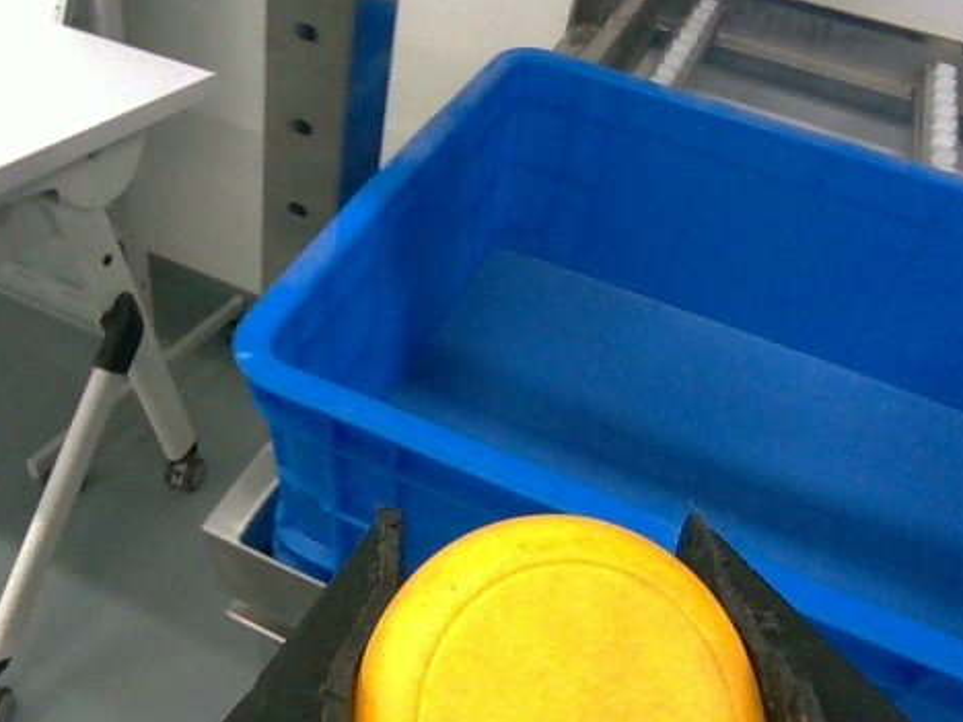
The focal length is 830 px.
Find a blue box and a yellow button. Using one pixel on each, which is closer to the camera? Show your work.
Blue box: pixel (379, 202), depth ≈ 40.2 cm
Yellow button: pixel (556, 690), depth ≈ 7.0 cm
Compare the depths: 7.0 < 40.2
Answer: yellow button
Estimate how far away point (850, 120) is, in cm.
105.2
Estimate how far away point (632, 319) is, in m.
0.592
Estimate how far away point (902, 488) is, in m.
0.516
